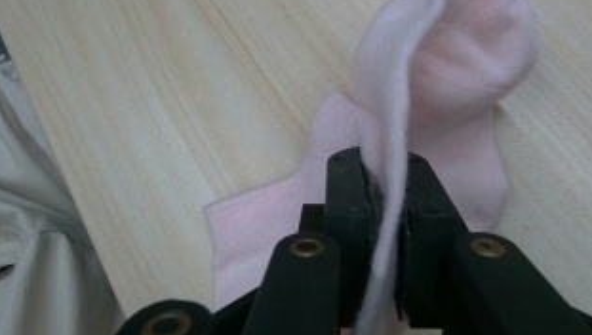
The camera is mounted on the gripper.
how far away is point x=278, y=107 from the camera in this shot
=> Estimated at 14.1 cm.
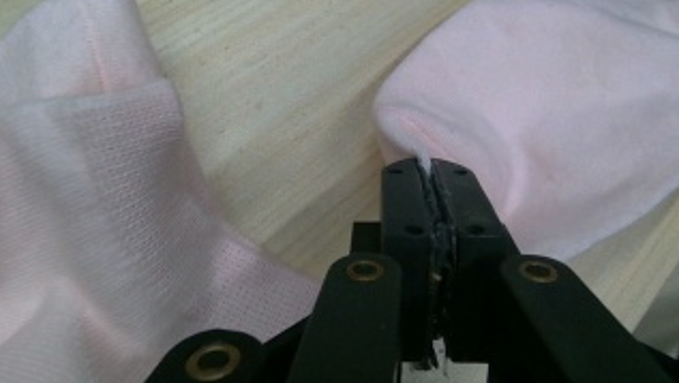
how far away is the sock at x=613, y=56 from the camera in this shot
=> Estimated at 11.8 cm.
